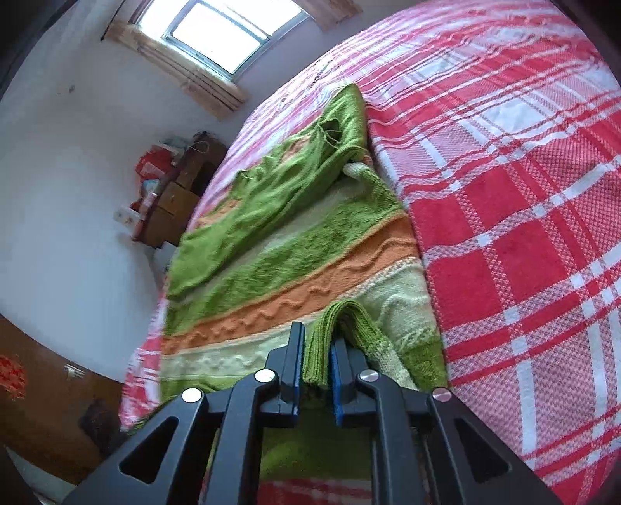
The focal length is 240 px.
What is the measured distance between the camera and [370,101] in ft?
0.813

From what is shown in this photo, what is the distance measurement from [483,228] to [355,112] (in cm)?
17.8

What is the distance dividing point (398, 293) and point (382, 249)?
0.030m

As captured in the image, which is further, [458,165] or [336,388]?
[458,165]

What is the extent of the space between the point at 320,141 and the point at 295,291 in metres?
0.140

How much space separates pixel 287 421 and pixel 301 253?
0.446 feet

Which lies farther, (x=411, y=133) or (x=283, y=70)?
(x=283, y=70)

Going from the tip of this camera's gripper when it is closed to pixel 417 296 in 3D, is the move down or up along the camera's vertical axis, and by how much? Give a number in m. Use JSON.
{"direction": "up", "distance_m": 0.023}

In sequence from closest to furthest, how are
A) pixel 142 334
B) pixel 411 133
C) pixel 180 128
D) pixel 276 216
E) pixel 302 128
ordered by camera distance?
pixel 411 133, pixel 276 216, pixel 302 128, pixel 142 334, pixel 180 128

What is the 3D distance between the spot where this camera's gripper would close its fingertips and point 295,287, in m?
0.054

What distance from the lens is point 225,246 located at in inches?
11.11

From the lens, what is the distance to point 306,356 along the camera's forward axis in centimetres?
9.7

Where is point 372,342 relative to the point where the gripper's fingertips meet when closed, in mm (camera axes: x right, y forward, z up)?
(24, -31, 4)

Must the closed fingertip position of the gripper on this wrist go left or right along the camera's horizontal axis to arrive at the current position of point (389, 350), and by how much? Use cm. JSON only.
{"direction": "right", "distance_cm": 3.1}

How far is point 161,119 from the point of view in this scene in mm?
1785

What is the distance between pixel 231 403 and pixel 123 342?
200.7 centimetres

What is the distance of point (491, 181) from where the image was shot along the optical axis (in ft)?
0.333

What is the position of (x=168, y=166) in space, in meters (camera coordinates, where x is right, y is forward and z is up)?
(-1.449, 1.909, 1.010)

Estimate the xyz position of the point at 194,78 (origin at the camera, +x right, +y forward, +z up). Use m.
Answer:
(-1.071, 1.437, 1.696)

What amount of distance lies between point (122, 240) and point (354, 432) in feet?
7.513

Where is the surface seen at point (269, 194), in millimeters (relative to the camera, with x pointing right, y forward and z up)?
(-53, 276, 87)

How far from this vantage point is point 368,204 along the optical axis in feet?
0.520

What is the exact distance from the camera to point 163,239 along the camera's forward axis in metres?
1.721

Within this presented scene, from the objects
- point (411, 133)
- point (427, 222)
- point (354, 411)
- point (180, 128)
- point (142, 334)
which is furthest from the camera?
point (180, 128)

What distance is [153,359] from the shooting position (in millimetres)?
390

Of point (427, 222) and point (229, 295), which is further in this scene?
point (229, 295)

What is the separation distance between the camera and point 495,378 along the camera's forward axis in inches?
2.68
